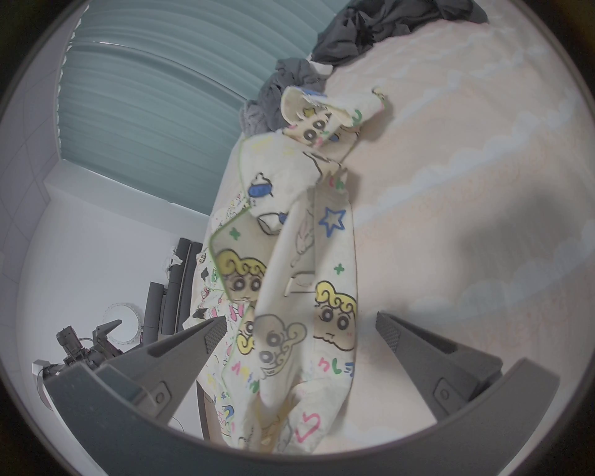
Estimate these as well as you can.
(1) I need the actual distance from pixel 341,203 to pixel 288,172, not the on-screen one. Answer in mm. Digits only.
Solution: 52
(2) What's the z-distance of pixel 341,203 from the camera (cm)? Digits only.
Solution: 12.6
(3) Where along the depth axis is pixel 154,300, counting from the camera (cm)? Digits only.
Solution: 133.2
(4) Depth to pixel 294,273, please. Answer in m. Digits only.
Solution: 0.106
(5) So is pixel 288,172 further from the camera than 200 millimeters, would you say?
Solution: No.
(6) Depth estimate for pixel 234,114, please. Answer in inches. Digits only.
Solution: 44.1
